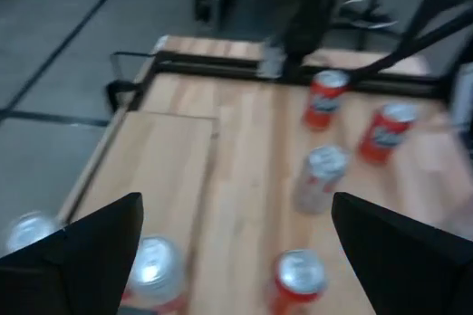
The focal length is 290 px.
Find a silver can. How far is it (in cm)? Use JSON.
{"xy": [326, 162], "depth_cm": 44.9}
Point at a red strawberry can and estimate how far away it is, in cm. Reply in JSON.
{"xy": [297, 286], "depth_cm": 33.4}
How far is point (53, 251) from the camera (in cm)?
6.4
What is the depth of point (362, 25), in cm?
240.7
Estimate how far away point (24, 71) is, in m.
2.065
